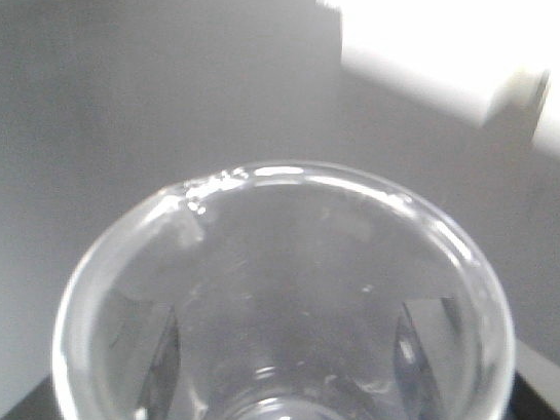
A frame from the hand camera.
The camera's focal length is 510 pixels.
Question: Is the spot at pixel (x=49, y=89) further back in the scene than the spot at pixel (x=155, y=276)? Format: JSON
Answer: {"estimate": true}

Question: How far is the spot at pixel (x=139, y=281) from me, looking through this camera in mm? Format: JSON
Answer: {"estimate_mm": 95}

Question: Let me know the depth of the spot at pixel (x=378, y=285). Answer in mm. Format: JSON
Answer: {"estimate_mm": 106}

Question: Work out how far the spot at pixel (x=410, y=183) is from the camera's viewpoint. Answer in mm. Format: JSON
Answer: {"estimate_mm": 290}

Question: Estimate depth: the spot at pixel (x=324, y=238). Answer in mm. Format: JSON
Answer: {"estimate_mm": 108}

